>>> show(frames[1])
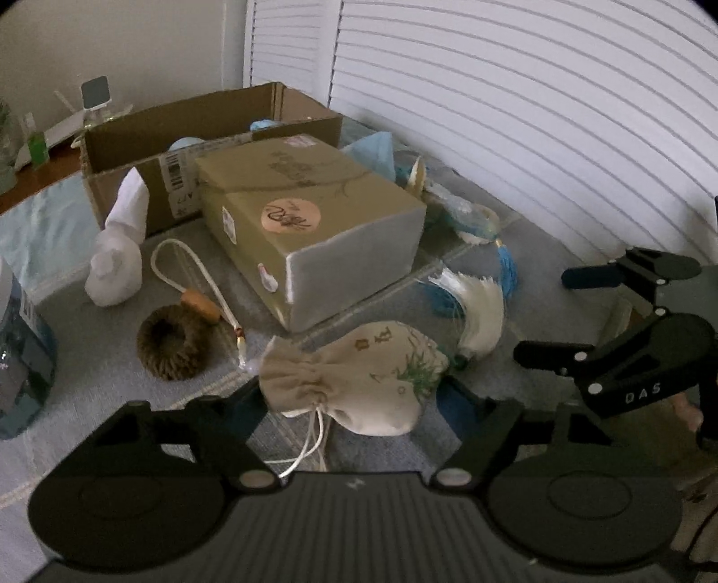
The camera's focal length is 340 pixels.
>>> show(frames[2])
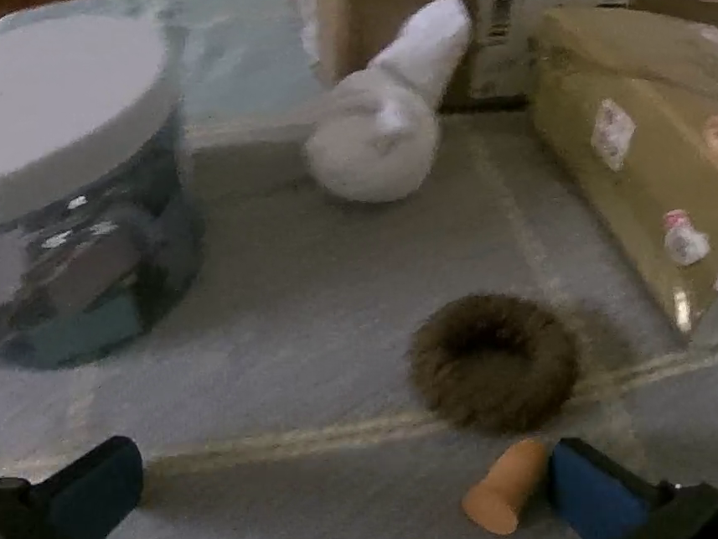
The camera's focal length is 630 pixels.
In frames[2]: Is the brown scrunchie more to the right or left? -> Right
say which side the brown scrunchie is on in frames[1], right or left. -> Left
